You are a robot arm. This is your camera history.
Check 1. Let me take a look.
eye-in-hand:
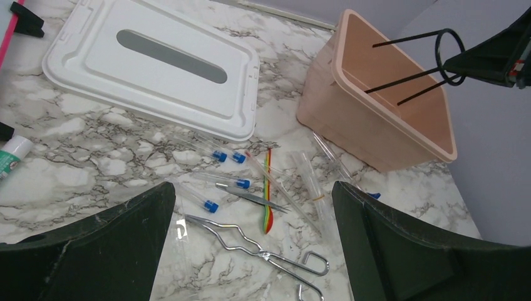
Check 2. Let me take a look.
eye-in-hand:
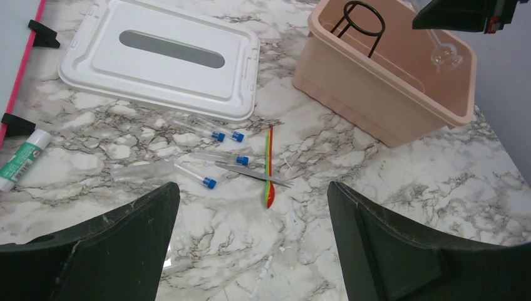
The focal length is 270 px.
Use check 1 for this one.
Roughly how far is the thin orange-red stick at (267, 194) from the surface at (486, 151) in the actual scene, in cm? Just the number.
65.0

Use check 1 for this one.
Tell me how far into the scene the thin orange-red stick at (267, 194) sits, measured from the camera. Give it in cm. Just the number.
42.1

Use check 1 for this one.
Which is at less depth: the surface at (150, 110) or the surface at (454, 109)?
surface at (150, 110)

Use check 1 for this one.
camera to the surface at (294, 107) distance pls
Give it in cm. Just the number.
53.8

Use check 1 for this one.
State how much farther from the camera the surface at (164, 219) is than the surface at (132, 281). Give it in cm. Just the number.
3.2

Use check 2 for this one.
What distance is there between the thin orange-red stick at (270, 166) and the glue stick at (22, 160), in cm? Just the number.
31.6

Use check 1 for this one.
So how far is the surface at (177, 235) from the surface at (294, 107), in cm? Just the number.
32.5

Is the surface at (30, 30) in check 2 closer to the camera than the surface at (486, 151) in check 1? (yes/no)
Yes.

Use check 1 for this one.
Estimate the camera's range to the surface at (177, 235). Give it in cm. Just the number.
33.7

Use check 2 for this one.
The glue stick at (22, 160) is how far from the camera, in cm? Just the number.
31.8

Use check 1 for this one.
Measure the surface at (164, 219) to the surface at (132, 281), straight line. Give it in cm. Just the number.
3.6

